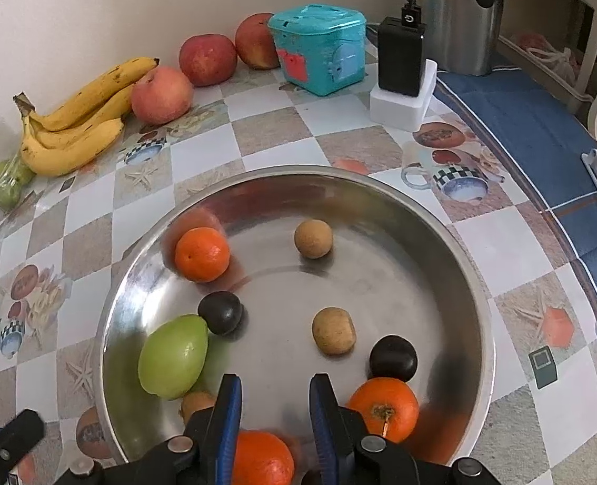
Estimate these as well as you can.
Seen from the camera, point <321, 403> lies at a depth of 0.091 m.
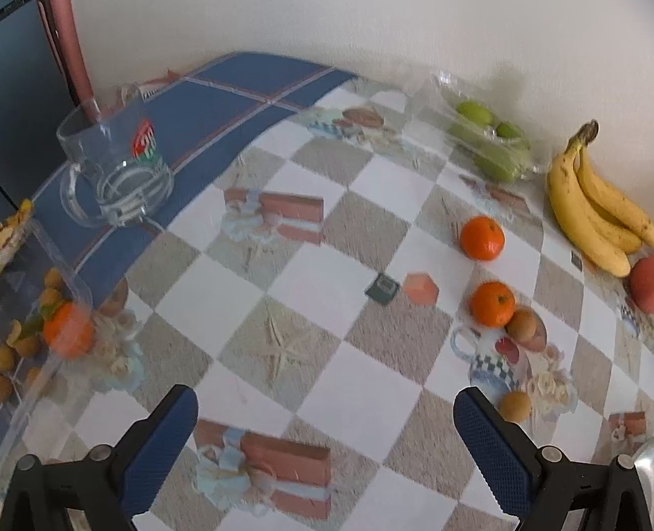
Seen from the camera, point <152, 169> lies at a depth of 0.234 m.
